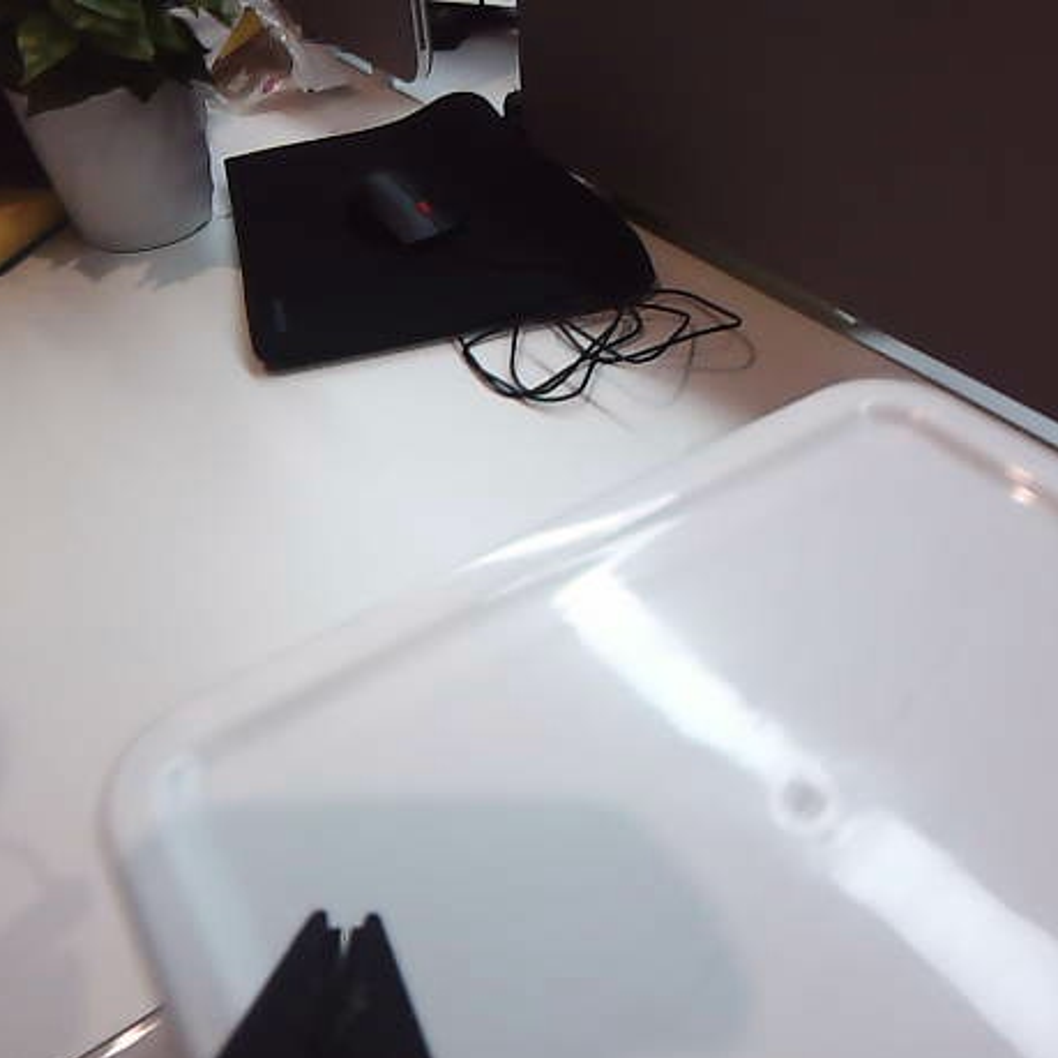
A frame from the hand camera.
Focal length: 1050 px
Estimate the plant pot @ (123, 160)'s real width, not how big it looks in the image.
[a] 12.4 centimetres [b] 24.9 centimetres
[a] 12.4 centimetres
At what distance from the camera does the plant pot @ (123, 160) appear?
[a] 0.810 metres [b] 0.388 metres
[a] 0.810 metres
